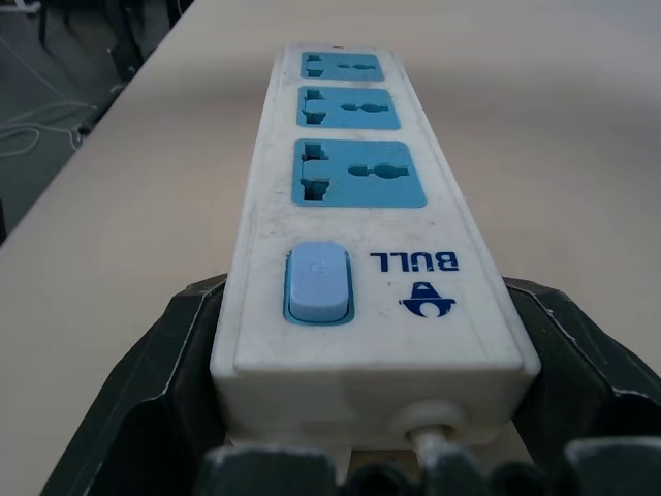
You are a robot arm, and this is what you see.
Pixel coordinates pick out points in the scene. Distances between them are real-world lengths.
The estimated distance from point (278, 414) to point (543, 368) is 4.4 cm.
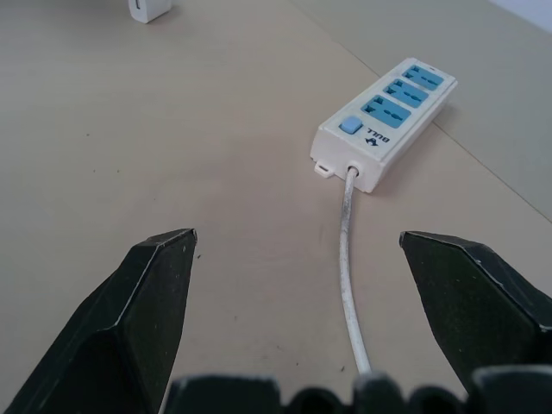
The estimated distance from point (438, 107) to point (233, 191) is 20.3 cm.
